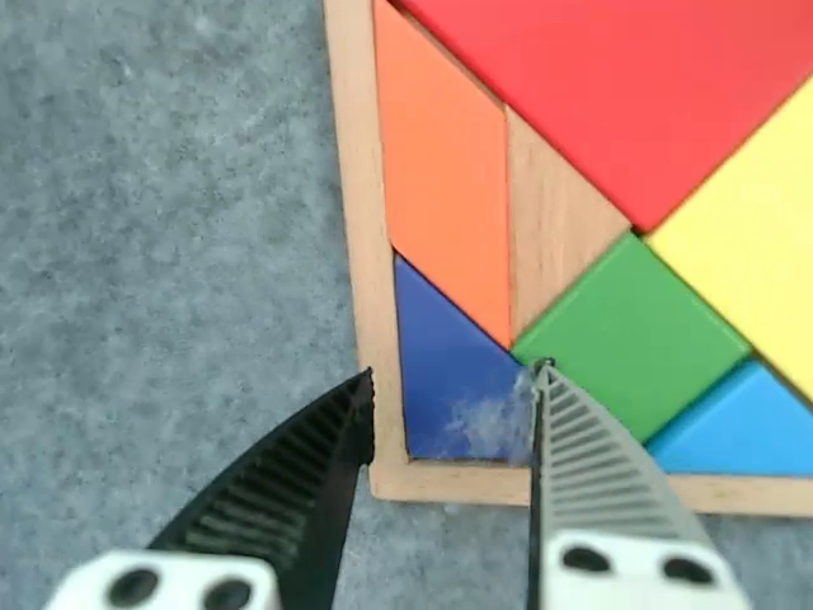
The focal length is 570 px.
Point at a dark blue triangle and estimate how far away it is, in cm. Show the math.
Pixel: (445, 367)
Opposite edges: (401, 364), (514, 357)
Size in the image = √((514 - 401)² + (364 - 357)²) = 113 px
True size ≈ 2.5 cm
Distance = focal length × true size / size in the image = 570 × 2.5 / 113 = 12.6 cm
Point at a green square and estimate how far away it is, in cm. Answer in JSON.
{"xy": [635, 337], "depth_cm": 11.7}
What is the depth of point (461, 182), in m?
0.117
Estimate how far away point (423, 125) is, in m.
0.116
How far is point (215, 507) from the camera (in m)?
0.087
